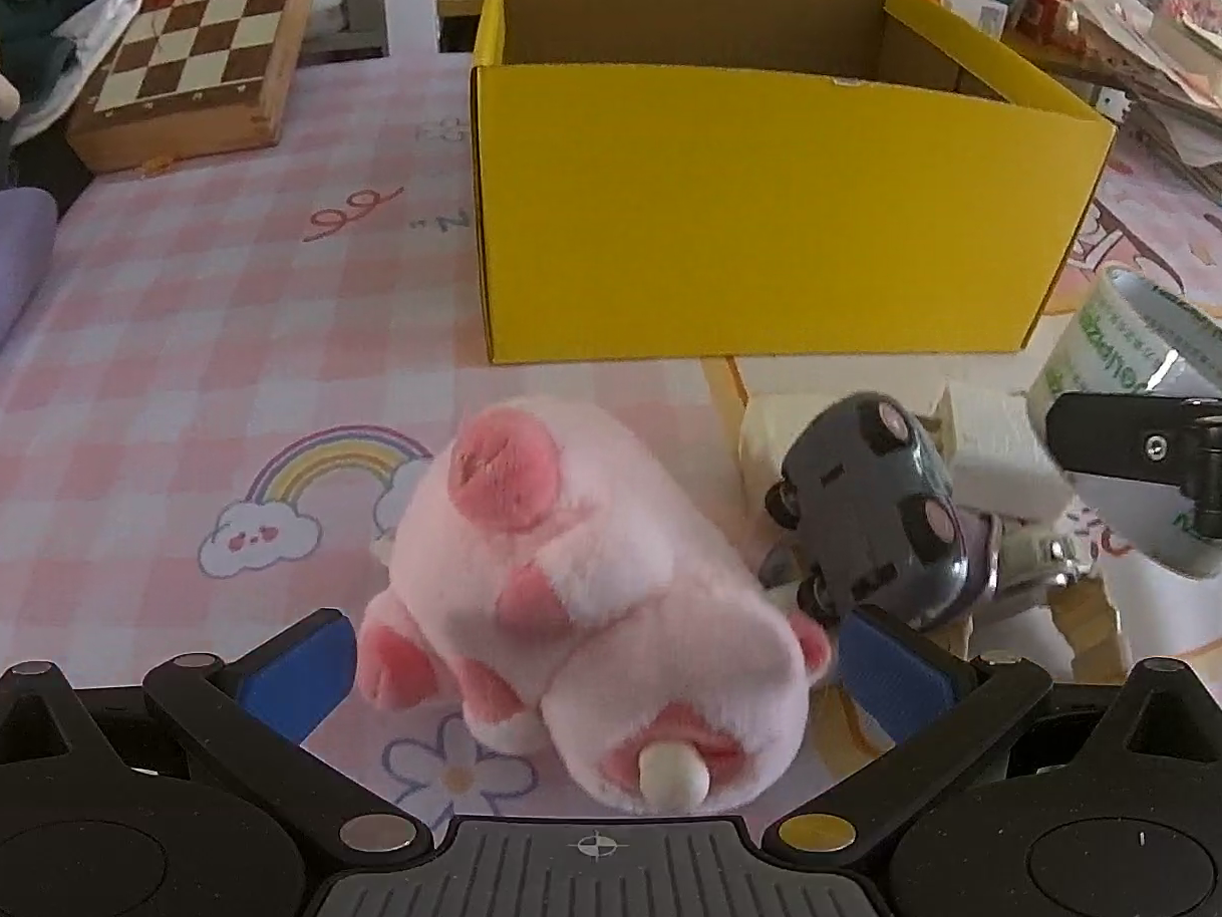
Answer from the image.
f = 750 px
how long is the pink plush pig located at (589, 604) actually, not in the image
Measure in centimetres. Just the number.
9.8
For my lab report, what is the width of the pink plush pig located at (589, 604)? Measure in centimetres. Just the number.
6.6
I'd like the distance from the camera to the pink plush pig located at (589, 604). Measure in centimetres. Just the number.
14.1
Who is nearer to the camera, the grey toy car located at (875, 514) or the pink checked tablecloth located at (178, 343)?
grey toy car
